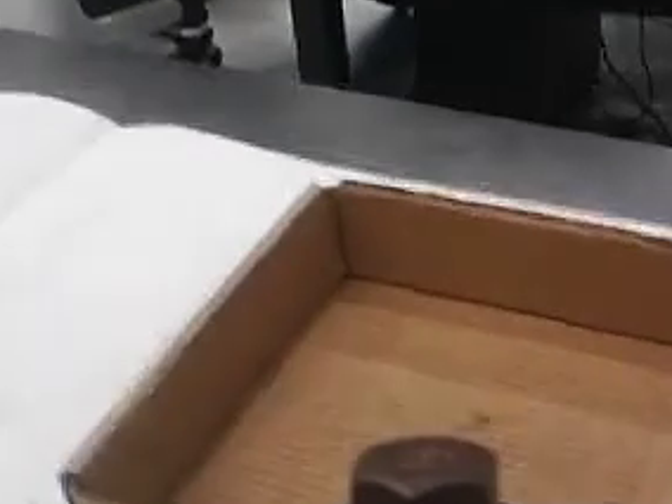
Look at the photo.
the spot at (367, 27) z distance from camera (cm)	200.9
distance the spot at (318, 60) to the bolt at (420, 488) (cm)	141.2
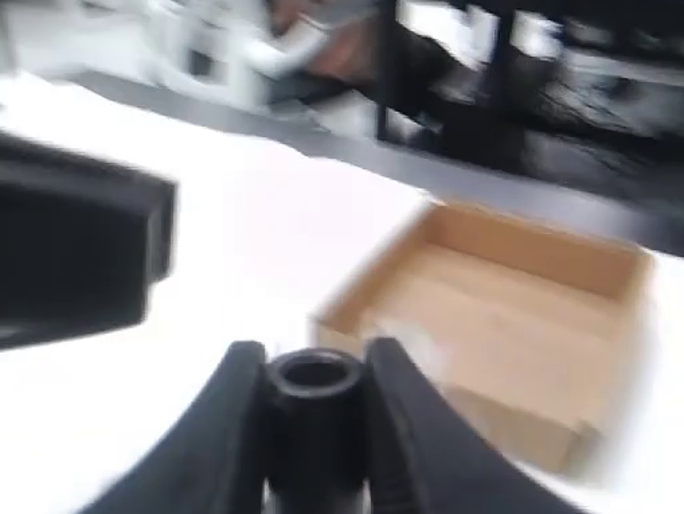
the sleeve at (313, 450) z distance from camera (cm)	10.7
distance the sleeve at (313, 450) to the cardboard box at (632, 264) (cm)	35.9
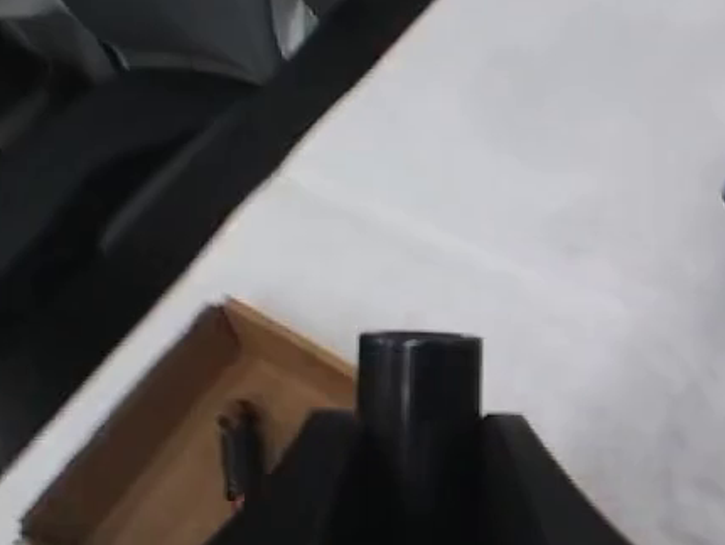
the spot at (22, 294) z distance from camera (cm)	103.0
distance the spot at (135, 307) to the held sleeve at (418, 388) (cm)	44.2
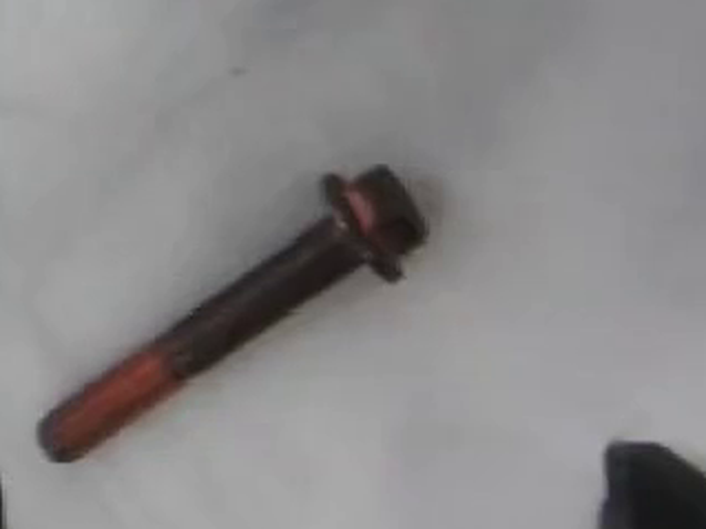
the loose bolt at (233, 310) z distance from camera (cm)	19.0
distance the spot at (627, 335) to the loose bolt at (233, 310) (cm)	6.9
